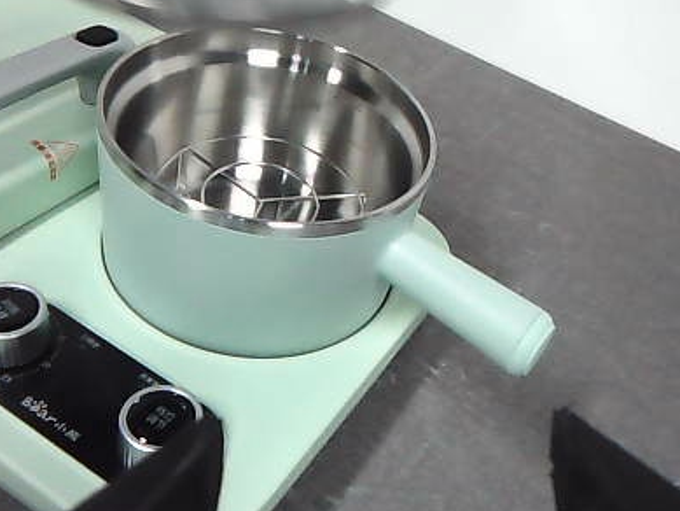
Seen from the camera, the surface at (390, 413) lies at a depth of 17.1 inches.
The z-distance from the camera to the surface at (624, 133) is 27.5 inches.
The distance from the camera to the surface at (159, 259) is 13.6 inches.
Looking through the camera, the surface at (555, 70) is about 28.7 inches away.
Relative to the camera, the surface at (142, 452) sits at a depth of 12.4 inches.
From the look of it, the surface at (7, 137) is 15.5 inches from the camera.
